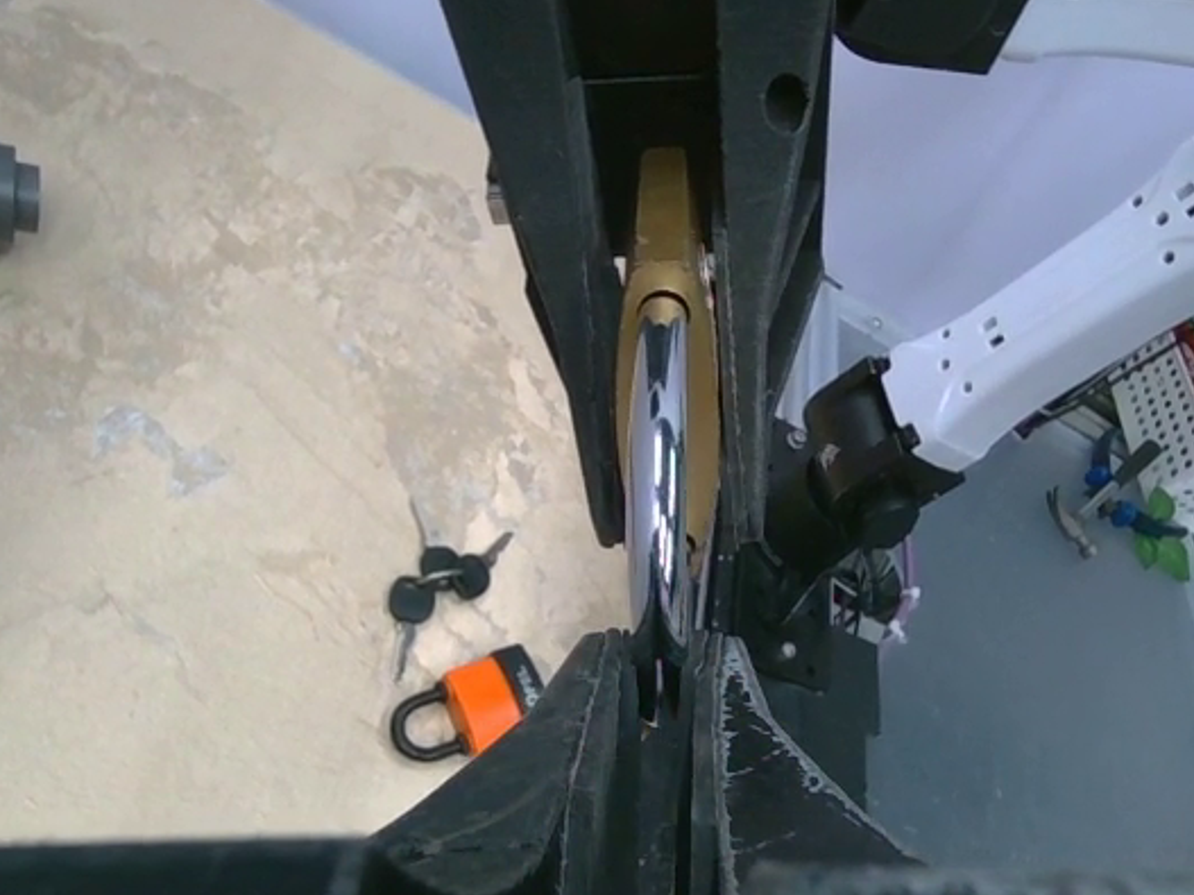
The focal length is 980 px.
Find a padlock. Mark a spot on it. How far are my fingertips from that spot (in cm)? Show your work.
Where the fingertips would meet: at (668, 651), depth ≈ 14.8 cm
Padlock: at (488, 689), depth ≈ 45.6 cm
Ahead = object depth - fingertip depth = 45.6 - 14.8 = 30.8 cm
Right of the fingertips ≈ -10.0 cm
Down from the fingertips ≈ 6.9 cm
Straight-line distance = √(ahead² + right² + down²) = √(30.8² + (-10.0)² + 6.9²) = 33.1 cm
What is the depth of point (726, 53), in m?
0.17
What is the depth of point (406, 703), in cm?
44.7
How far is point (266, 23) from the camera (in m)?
0.63
